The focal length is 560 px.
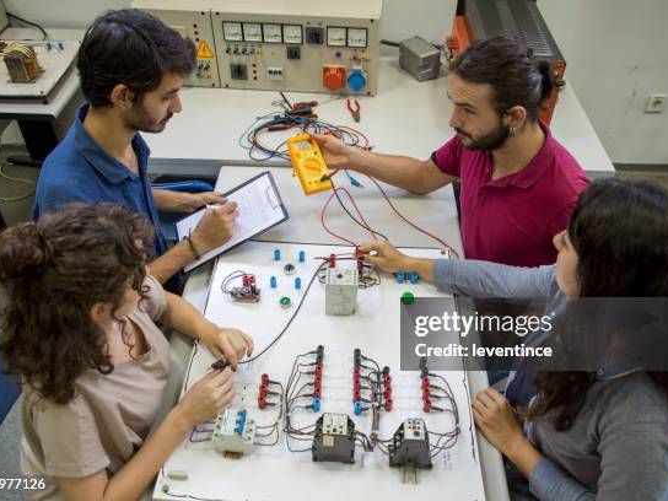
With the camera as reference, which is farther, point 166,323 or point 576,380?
point 166,323

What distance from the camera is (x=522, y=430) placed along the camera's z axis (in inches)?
47.3

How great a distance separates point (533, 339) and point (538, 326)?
39mm

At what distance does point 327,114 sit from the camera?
85.3 inches

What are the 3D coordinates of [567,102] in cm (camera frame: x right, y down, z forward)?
(94, -59, 226)

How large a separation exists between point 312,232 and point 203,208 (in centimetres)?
39

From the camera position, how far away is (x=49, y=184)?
132cm

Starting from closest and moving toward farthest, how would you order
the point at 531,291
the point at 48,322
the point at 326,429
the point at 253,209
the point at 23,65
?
the point at 48,322, the point at 326,429, the point at 531,291, the point at 253,209, the point at 23,65

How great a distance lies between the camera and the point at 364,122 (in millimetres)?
2137

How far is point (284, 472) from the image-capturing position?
3.57ft

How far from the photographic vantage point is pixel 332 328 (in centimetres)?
136

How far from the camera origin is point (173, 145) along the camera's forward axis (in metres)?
1.98

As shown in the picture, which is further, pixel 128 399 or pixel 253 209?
pixel 253 209

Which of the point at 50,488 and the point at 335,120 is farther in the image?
the point at 335,120

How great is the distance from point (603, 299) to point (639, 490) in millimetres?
311

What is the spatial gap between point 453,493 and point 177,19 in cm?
188

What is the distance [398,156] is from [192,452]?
111 cm

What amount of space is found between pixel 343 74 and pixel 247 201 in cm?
82

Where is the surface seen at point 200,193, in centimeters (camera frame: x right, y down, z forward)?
(-44, -19, 185)

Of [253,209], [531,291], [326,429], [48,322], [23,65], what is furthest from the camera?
[23,65]

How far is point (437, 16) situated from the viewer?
2.63m

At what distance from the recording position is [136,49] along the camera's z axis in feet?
4.26

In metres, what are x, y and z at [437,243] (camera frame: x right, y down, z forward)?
(0.30, -0.02, 1.62)
